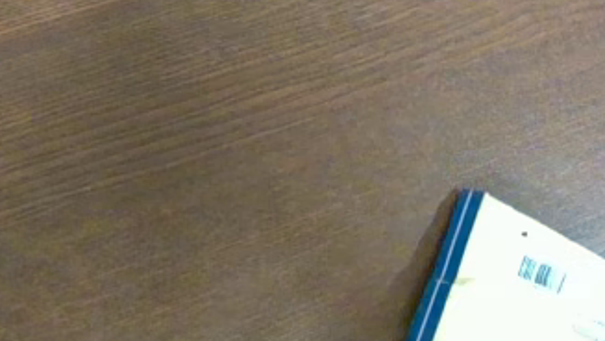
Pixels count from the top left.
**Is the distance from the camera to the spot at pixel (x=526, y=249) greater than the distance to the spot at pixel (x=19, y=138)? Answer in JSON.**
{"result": true}

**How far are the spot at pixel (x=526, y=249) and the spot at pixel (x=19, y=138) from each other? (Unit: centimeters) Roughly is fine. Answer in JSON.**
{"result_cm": 31}

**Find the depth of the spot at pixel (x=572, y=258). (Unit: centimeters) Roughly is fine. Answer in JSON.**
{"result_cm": 39}

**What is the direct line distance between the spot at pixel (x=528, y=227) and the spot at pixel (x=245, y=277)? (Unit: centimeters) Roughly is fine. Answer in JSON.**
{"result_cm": 17}

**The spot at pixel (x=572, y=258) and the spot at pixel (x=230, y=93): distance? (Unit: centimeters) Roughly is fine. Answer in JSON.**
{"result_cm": 23}

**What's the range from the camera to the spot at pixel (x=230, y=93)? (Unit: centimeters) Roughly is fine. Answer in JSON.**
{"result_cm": 36}

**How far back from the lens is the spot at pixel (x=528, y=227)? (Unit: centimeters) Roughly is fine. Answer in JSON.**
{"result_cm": 38}

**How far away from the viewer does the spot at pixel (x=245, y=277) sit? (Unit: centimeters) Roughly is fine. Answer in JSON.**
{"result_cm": 34}

